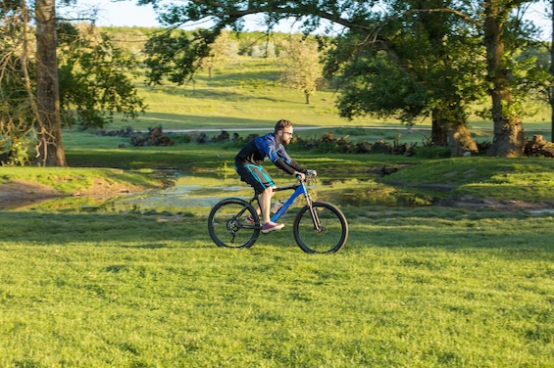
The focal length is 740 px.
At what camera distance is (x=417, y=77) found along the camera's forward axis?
29974 mm

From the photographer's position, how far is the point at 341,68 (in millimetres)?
35204

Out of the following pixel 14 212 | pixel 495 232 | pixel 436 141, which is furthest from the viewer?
pixel 436 141

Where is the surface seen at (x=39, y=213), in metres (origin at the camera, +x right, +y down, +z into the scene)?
(-5.42, 0.68, 17.05)

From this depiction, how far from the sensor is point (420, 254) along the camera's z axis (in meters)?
10.1

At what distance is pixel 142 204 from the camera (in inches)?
825

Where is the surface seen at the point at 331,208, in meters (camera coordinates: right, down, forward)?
(0.79, 0.36, 10.69)

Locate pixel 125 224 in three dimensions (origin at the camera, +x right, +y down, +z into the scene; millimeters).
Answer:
(-3016, 807, 14809)

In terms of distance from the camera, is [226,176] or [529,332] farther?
[226,176]

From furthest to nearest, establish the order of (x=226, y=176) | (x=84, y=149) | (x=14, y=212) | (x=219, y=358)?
(x=84, y=149)
(x=226, y=176)
(x=14, y=212)
(x=219, y=358)

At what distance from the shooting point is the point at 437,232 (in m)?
13.0

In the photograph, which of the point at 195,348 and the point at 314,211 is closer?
the point at 195,348

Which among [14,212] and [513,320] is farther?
[14,212]

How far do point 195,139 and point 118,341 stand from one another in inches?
1852

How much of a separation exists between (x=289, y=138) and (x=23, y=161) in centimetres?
2280

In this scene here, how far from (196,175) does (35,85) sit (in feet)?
25.5

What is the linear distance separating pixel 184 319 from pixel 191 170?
1070 inches

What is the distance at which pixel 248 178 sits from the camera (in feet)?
34.8

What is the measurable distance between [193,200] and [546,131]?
46.7 metres

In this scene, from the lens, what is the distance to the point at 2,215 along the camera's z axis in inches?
644

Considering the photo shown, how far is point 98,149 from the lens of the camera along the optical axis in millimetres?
48362

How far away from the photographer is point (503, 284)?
8.15 meters

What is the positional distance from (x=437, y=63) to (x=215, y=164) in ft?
39.3
